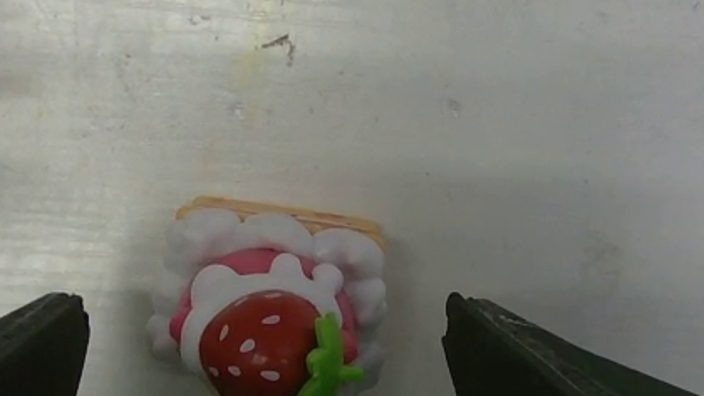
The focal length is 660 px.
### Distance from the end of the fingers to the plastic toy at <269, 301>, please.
0.7 in

